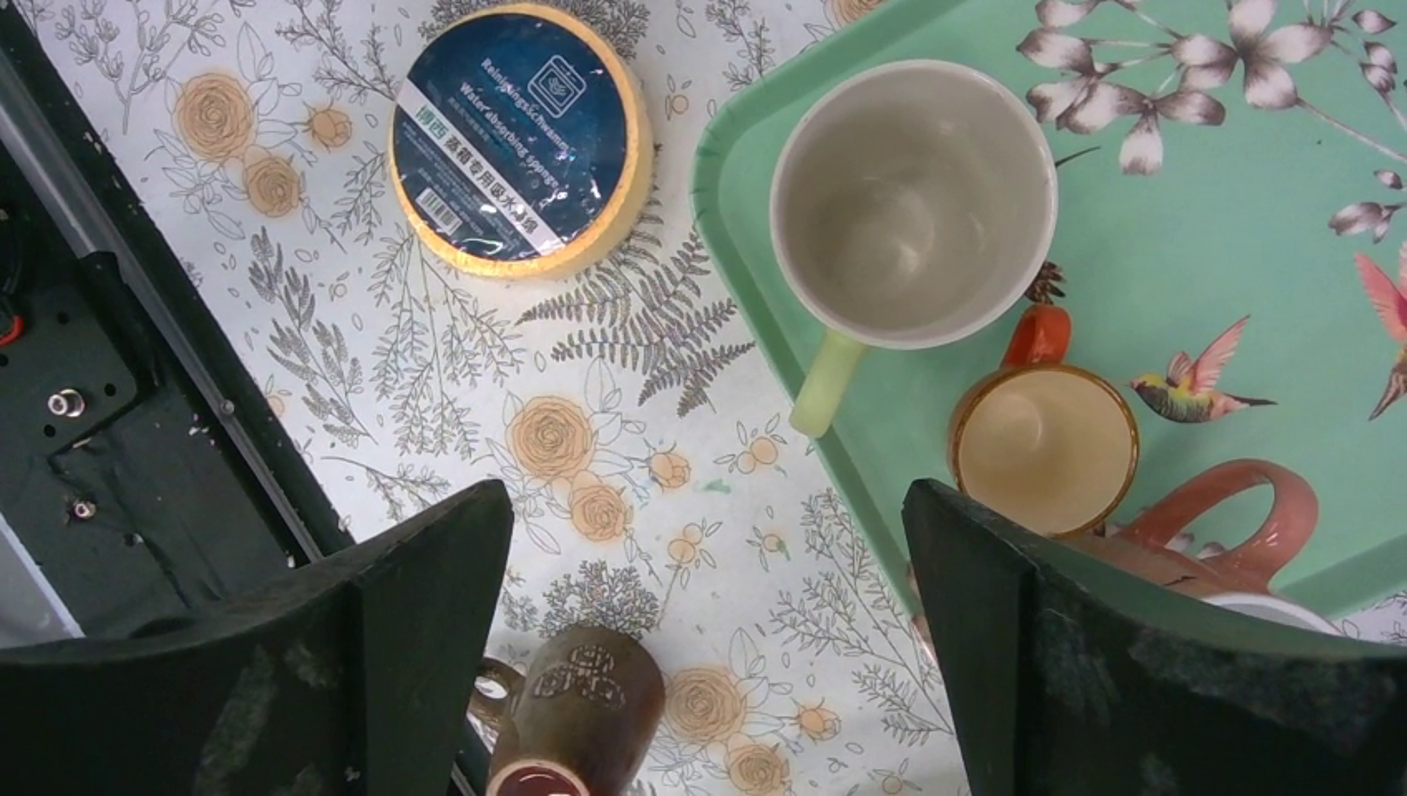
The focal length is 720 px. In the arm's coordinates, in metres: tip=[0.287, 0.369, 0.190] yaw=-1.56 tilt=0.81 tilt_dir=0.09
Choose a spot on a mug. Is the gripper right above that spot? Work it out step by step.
Mug: pixel (1042, 430)
Going straight down, the gripper lands at: (746, 420)
Error right in the image ≈ 0.113 m
Error up in the image ≈ 0.000 m
Image right, in the arm's axes = (cos(yaw), sin(yaw)) = (cos(-1.56), sin(-1.56)) = (0.011, -1.000)
Image up, in the arm's axes = (-sin(yaw), cos(yaw)) = (1.000, 0.011)
Move = error right × image right + error up × image up = 0.113 × (0.011, -1.000) + 0.000 × (1.000, 0.011) = (0.001, -0.113) m
Target = tip + move = (0.287, 0.369) + (0.001, -0.113) = (0.288, 0.256) m
Distance to move = √(0.001² + (-0.113)²) = 0.113 m
Lined up (within 0.02 m)? 0.113 ≥ 0.02, so no
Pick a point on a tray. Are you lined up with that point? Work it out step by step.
Tray: pixel (1213, 241)
Going straight down, the gripper lands at: (746, 420)
Error right in the image ≈ 0.193 m
Error up in the image ≈ 0.074 m
Image right, in the arm's axes = (cos(yaw), sin(yaw)) = (cos(-1.56), sin(-1.56)) = (0.011, -1.000)
Image up, in the arm's axes = (-sin(yaw), cos(yaw)) = (1.000, 0.011)
Move = error right × image right + error up × image up = 0.193 × (0.011, -1.000) + 0.074 × (1.000, 0.011) = (0.076, -0.192) m
Target = tip + move = (0.287, 0.369) + (0.076, -0.192) = (0.363, 0.177) m
Distance to move = √(0.076² + (-0.192)²) = 0.206 m
Lined up (within 0.02 m)? 0.206 ≥ 0.02, so no
